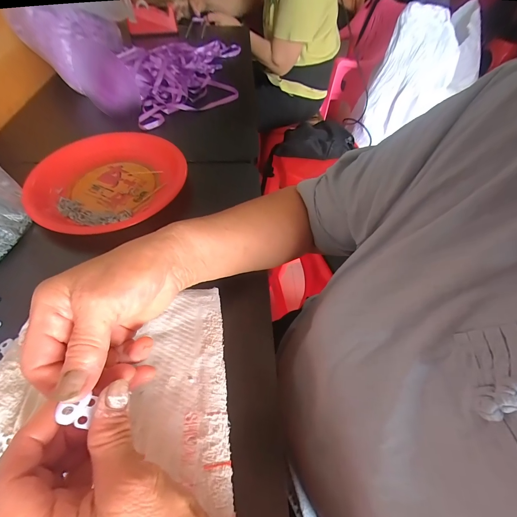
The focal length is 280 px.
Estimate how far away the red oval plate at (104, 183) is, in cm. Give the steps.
Edges: (24, 209), (184, 156)
Physical size ≈ 25.4 cm
Size in the image = √((184 - 24)² + (209 - 156)²) = 169 px
Distance = focal length · physical size / size in the image = 280 · 25.4 / 169 = 42.1 cm
